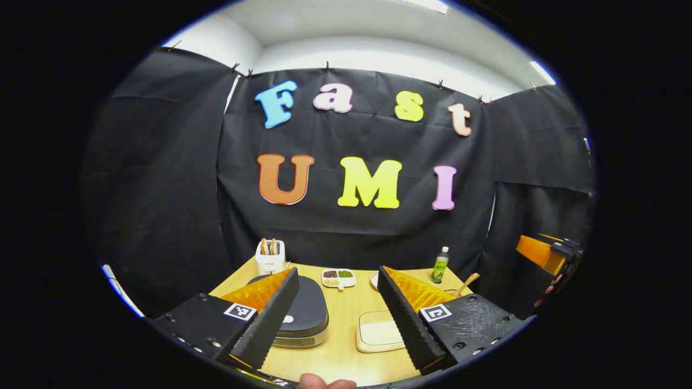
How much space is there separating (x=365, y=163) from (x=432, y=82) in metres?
0.900

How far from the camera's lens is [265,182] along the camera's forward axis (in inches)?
34.88

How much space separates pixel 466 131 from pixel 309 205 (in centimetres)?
110.8

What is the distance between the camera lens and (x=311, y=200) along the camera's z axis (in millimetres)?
904

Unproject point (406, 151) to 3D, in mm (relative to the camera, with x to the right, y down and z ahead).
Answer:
(345, -289, 900)

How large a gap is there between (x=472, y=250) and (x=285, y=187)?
1.193 metres

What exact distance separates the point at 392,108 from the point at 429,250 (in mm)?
966

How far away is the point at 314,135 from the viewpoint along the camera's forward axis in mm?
882

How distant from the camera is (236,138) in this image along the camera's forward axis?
0.830 meters

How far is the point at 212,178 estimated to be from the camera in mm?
774

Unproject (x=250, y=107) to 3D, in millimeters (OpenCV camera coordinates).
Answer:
(-591, -632, 827)

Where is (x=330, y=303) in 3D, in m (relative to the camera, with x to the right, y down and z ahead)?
(-0.055, 0.448, 0.519)

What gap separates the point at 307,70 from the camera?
821 millimetres

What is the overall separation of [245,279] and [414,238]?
0.894m

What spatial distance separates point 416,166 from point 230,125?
1145mm

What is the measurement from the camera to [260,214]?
0.886 m

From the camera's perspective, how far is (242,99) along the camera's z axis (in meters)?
0.807

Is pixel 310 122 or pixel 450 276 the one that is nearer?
pixel 450 276

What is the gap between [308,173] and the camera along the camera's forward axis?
896mm
